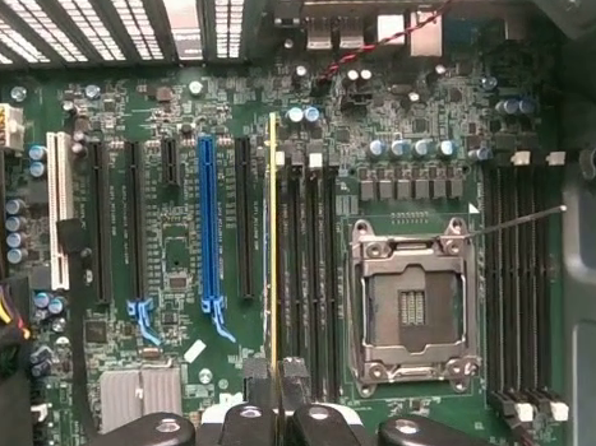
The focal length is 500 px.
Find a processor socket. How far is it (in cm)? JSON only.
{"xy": [414, 283], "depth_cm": 29.2}
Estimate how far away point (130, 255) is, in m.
0.285
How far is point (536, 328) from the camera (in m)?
0.296
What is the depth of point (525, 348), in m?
0.293
